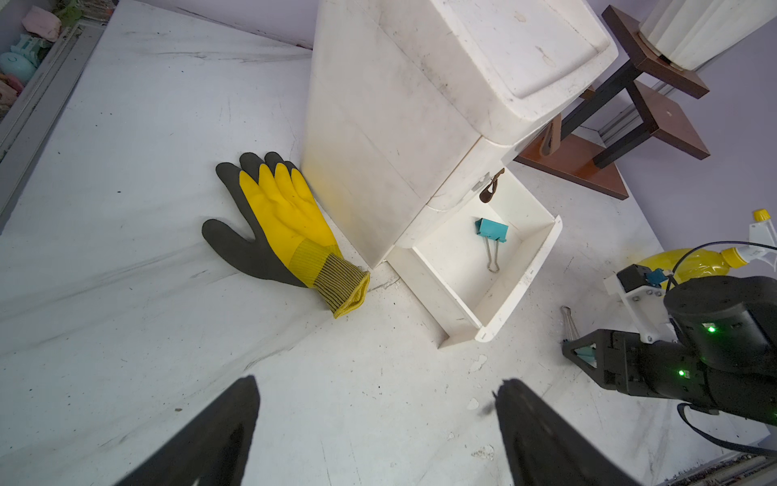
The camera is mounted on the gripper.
Would you need to slide right to line up with the yellow glove? (Y/N)
Answer:
N.
If the end effector travels 50 centimetres straight along where it's pointed, does it stop short of the yellow glove? (Y/N)
Answer:
N.
